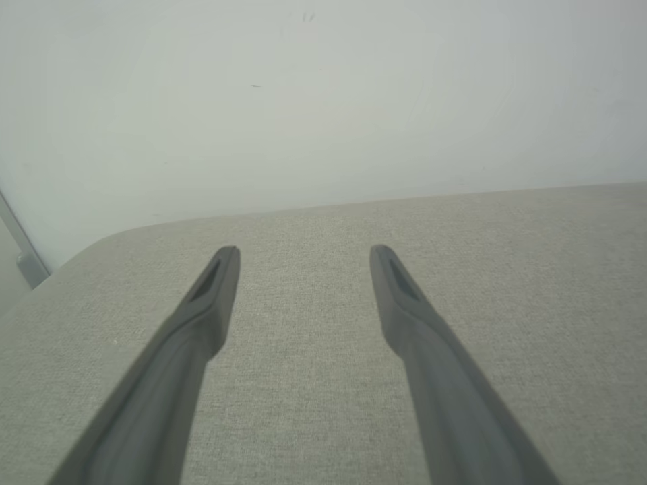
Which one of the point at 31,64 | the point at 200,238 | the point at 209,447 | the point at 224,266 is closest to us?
the point at 224,266

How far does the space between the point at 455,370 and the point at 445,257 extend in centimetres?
27.3

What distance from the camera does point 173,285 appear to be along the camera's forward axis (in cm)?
33.9

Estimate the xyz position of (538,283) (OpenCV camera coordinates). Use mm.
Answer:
(181, 35, 276)

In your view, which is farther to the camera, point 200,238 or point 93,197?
point 93,197

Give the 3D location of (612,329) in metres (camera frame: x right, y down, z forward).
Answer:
(0.206, 0.062, 0.231)

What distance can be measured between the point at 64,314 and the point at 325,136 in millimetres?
480

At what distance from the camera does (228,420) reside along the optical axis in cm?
21.1

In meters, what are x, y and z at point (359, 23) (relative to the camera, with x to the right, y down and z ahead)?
(0.059, -0.357, 0.517)

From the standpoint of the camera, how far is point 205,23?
51.9 cm

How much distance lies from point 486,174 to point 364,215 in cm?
36.0

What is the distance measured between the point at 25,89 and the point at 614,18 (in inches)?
40.99

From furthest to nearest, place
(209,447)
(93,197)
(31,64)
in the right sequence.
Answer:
1. (93,197)
2. (31,64)
3. (209,447)

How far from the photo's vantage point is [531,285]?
0.276 meters

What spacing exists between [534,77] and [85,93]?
80.5 cm

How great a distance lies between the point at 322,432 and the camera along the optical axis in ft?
0.653

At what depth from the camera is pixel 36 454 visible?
0.204 metres

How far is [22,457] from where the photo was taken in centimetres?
20.3

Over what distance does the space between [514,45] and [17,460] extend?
77.4cm

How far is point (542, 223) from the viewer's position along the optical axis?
0.358 meters

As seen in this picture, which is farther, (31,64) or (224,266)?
(31,64)

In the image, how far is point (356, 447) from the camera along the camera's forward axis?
7.51 inches

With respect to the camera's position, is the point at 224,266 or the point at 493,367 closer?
the point at 224,266
